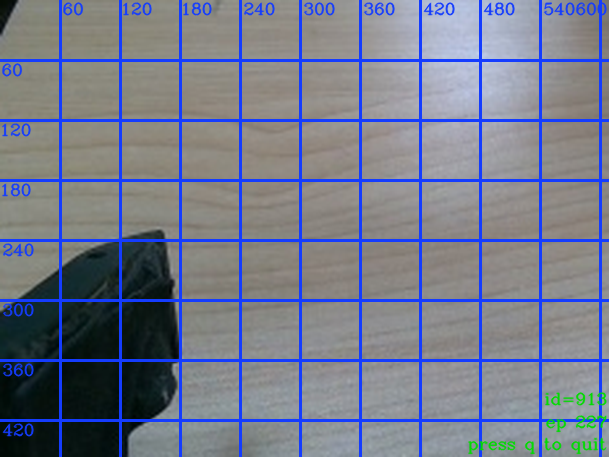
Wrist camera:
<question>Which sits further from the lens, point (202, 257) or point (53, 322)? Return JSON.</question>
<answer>{"result": "point (202, 257)"}</answer>
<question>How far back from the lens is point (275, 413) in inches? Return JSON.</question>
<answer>{"result_in": 4.5}</answer>
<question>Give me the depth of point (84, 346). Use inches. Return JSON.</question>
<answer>{"result_in": 2.7}</answer>
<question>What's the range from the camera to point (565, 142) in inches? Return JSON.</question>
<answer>{"result_in": 6.2}</answer>
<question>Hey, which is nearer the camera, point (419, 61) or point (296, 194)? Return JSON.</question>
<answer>{"result": "point (296, 194)"}</answer>
